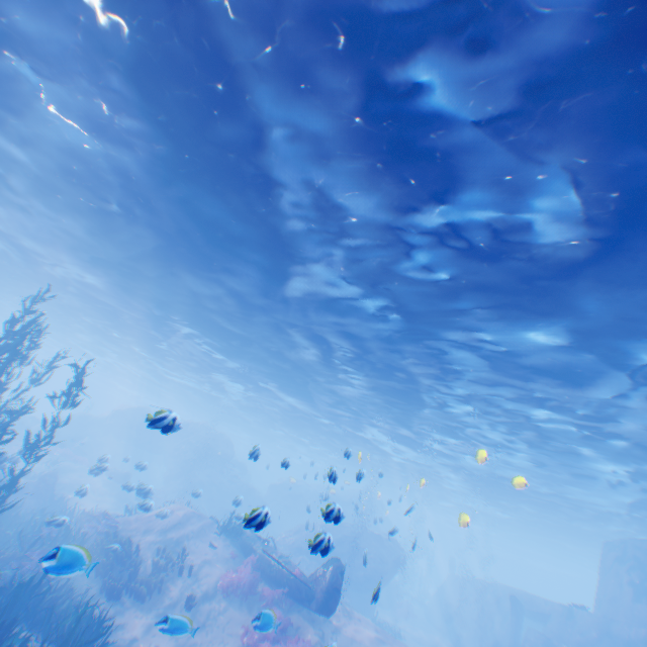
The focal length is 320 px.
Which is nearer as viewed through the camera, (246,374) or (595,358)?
(595,358)

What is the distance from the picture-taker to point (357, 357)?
1669 centimetres

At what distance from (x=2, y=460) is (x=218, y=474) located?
23997mm

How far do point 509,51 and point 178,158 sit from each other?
28.0 ft

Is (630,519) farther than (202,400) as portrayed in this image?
No

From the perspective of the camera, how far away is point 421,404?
19.1 metres

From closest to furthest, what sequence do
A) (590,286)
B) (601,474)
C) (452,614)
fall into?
(590,286) → (601,474) → (452,614)

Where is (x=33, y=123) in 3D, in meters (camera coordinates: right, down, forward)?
(-9.36, -6.45, 10.45)

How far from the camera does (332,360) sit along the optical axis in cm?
1808

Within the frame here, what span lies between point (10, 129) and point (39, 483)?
69.5ft

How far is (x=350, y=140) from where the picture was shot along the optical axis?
7422 millimetres

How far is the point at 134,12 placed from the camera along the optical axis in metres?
6.72

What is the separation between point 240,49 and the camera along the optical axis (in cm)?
662

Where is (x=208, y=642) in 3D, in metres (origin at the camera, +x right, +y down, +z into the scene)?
(-3.92, 10.91, 11.06)

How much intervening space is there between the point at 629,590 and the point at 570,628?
13.8 ft

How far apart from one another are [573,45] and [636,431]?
15395mm

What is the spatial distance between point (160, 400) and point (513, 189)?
64588 millimetres

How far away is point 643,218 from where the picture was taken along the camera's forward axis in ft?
22.1

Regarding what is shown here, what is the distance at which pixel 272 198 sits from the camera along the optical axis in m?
9.68

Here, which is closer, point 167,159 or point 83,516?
point 167,159

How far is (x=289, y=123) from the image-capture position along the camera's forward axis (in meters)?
7.59

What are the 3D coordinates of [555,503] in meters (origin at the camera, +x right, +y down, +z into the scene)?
(19.50, 15.17, 27.19)

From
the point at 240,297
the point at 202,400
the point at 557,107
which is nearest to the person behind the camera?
the point at 557,107
